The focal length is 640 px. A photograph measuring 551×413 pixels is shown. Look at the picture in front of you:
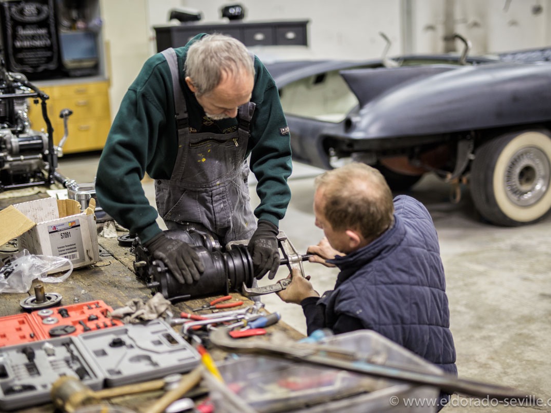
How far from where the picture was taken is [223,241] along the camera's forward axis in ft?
7.93

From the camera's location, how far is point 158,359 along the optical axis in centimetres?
150

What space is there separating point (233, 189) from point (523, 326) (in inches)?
75.9

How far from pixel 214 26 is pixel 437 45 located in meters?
4.18

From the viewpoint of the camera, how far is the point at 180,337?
1.61 metres

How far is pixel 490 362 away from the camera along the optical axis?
305 cm

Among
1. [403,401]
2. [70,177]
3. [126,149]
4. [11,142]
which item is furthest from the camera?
[70,177]

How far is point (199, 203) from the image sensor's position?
2326 mm

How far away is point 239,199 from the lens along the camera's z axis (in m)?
2.42

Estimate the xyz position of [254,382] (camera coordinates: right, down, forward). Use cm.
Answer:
(-4, 35, 127)

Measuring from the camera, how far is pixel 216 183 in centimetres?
232

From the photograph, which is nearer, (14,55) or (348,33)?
(14,55)

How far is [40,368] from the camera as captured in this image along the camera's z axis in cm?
147

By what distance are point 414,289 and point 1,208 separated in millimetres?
2283

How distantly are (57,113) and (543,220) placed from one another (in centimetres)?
560

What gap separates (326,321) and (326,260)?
243mm

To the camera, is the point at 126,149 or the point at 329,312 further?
the point at 126,149

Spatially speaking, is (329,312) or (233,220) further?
(233,220)

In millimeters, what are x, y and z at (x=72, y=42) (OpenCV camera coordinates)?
(-2609, -2107, 8176)

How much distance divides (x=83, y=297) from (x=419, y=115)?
3.03m

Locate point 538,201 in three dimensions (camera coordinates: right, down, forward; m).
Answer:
(2.06, -0.04, 4.97)

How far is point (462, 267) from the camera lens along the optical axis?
4.22m

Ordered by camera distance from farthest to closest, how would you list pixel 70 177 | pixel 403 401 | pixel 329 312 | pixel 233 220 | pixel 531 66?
pixel 70 177, pixel 531 66, pixel 233 220, pixel 329 312, pixel 403 401
